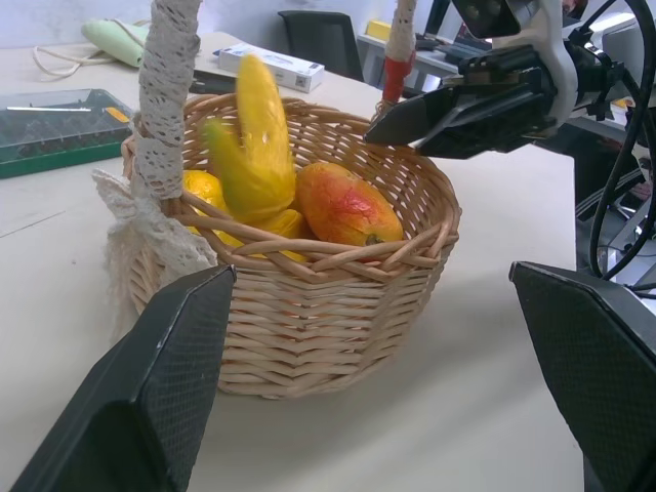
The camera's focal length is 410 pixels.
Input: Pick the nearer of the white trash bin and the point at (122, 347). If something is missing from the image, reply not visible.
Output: not visible
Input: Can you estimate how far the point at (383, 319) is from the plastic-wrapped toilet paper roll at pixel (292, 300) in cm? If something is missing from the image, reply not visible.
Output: not visible
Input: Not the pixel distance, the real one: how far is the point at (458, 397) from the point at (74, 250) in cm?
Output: 28cm
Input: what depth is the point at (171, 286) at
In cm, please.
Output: 8cm
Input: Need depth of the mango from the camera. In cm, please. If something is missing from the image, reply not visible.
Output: 23cm
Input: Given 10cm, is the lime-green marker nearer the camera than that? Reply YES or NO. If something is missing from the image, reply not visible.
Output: not visible
